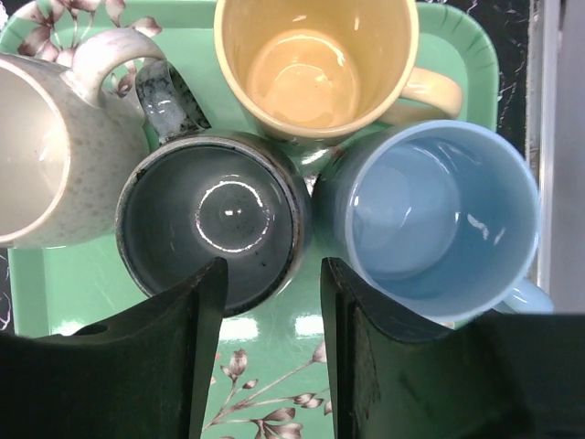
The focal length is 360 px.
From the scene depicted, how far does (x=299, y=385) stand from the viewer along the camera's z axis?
0.836 feet

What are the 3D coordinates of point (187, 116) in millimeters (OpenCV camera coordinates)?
(-47, -48, 161)

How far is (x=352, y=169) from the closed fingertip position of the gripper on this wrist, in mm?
56

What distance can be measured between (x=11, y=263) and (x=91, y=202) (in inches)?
4.31

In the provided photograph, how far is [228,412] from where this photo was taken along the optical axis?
25.6 centimetres

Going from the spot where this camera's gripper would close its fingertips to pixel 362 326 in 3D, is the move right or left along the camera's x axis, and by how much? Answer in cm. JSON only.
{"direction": "right", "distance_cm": 2.3}

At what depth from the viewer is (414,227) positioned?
24.0 centimetres

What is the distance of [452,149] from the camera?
0.659 ft

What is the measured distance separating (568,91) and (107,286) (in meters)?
0.35

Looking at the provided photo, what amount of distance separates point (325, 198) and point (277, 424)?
0.17 m

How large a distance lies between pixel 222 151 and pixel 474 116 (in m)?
0.17

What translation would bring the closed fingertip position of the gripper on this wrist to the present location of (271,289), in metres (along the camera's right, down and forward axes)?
(-0.002, 0.012, 0.008)

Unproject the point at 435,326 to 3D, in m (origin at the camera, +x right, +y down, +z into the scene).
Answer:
(0.031, 0.022, 0.077)

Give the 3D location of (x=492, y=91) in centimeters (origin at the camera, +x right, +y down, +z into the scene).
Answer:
(12.5, -8.3, 22.4)

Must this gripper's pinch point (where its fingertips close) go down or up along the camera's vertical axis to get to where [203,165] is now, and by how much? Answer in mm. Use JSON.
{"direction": "up", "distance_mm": 45}

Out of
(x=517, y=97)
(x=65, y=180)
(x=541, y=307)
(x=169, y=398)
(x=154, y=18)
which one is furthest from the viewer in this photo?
(x=517, y=97)

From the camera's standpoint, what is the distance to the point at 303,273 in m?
0.24

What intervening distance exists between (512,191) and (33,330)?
0.30 metres

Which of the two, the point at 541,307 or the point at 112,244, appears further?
the point at 112,244

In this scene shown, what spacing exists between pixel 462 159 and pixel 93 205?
7.63 inches

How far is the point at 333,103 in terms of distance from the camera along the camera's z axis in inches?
8.95

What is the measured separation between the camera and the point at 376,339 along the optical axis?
0.06 metres

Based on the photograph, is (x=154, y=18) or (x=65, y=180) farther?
(x=154, y=18)

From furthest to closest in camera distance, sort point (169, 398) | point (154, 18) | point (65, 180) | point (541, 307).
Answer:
point (154, 18) → point (541, 307) → point (65, 180) → point (169, 398)

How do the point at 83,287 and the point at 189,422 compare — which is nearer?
the point at 189,422

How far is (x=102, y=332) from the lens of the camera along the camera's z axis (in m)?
0.07

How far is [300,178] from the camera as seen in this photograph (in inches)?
6.93
